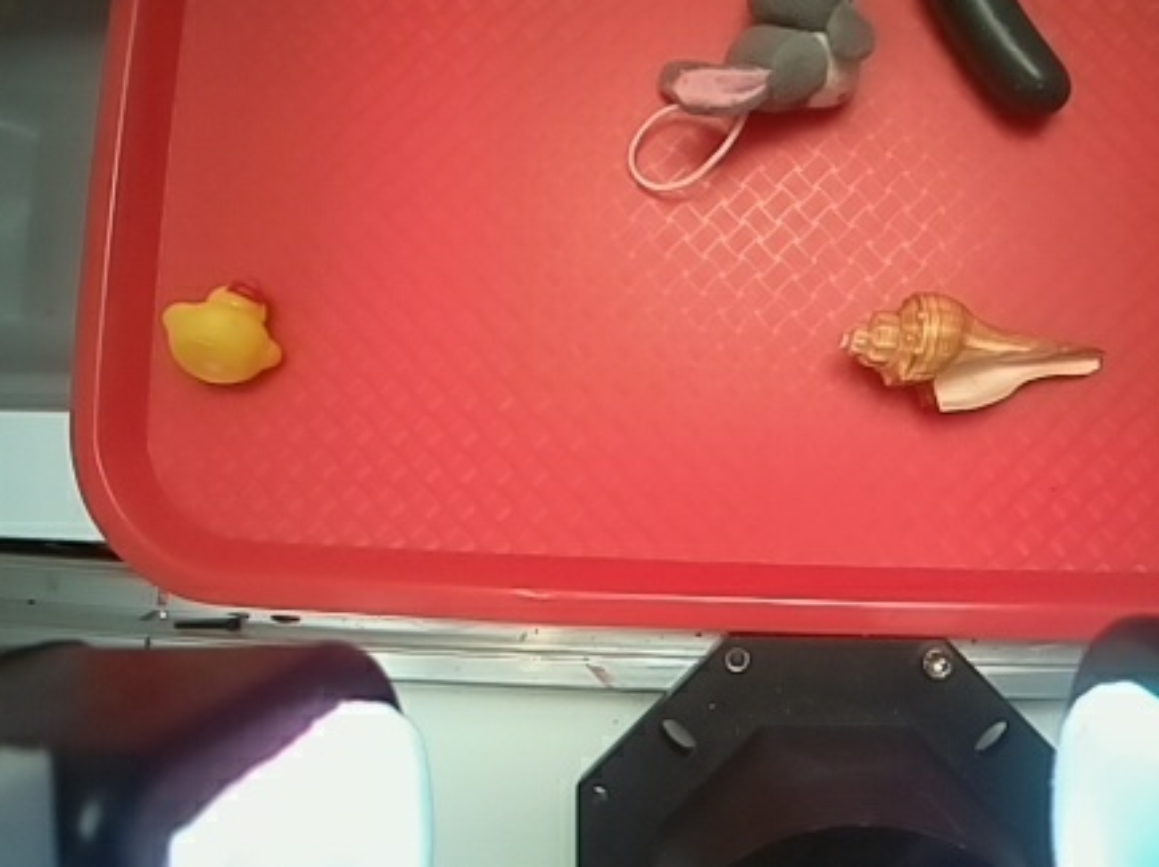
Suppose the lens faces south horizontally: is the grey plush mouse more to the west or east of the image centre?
west
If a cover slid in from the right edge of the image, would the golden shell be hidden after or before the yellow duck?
before
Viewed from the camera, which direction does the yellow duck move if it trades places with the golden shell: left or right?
right
